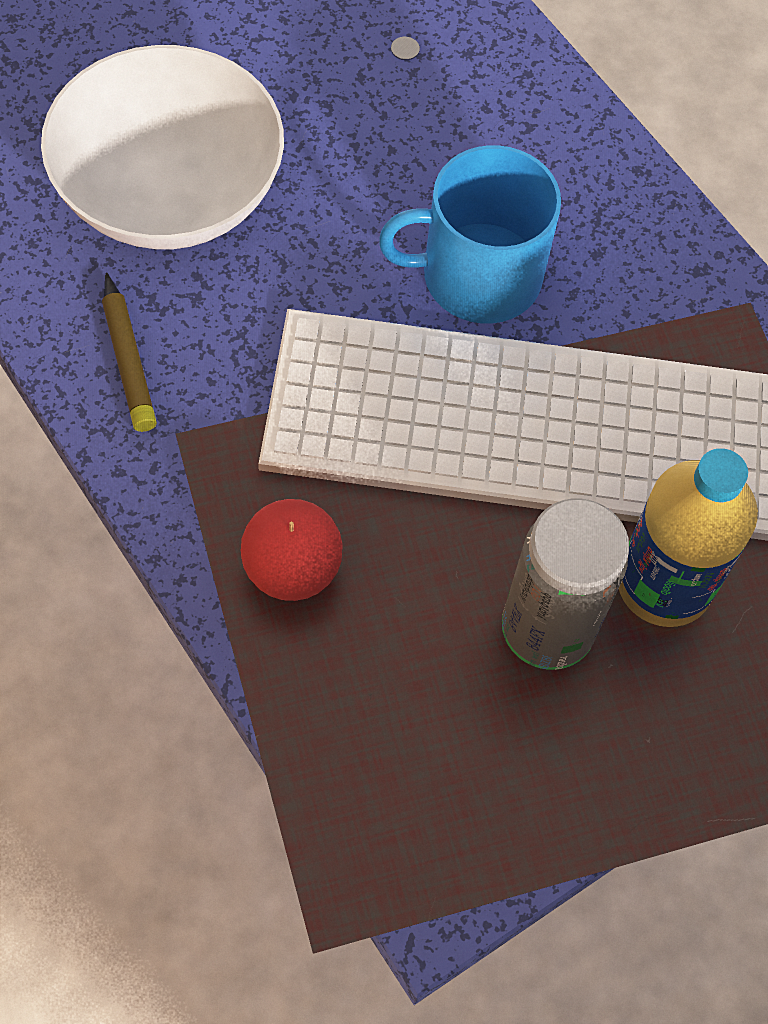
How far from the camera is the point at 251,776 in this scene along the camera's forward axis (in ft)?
5.481

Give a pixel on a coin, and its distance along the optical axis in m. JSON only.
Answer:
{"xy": [405, 48], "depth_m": 1.309}

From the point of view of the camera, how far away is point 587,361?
1.171 m

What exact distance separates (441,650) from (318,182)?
396mm

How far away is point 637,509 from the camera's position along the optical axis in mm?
1124

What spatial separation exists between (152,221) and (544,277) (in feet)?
0.987

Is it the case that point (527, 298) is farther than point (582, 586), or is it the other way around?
point (527, 298)

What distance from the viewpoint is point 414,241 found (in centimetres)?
123.0

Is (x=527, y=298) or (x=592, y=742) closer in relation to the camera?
(x=592, y=742)

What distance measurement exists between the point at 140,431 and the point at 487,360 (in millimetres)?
255

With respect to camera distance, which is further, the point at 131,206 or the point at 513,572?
the point at 131,206

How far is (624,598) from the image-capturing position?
1105 mm

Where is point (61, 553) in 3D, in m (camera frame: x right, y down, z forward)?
(-0.355, 0.046, 1.769)

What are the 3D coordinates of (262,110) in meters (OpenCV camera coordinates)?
(-0.092, -0.303, 1.214)

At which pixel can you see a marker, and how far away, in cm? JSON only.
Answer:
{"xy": [128, 358], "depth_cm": 115.4}

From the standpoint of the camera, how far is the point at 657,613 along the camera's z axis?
1.085 m

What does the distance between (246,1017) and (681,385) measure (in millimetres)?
789

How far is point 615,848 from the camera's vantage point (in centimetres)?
103.3

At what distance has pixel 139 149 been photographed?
124.8cm
